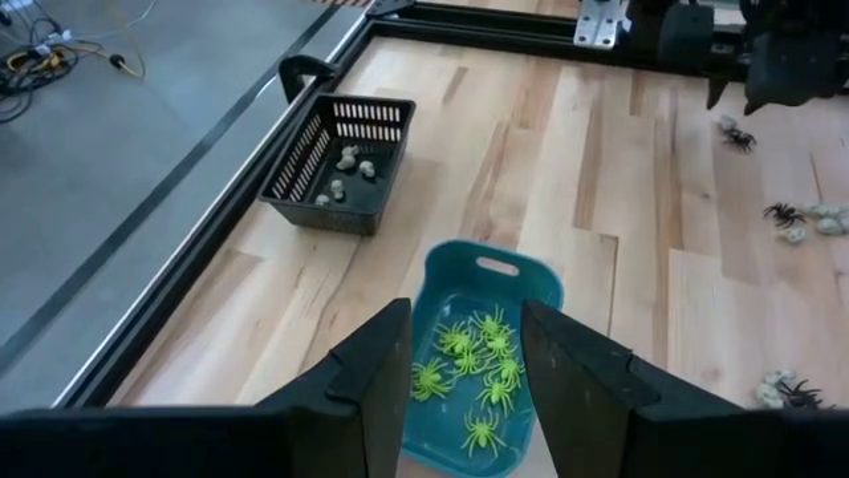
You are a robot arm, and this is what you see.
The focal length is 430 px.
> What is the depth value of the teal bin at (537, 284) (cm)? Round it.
~32 cm
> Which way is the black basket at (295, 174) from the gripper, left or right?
Left
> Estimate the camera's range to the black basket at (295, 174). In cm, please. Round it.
~42 cm
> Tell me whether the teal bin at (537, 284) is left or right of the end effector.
Right
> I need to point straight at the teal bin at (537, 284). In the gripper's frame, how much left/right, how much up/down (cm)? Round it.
Right by 7 cm; down by 8 cm
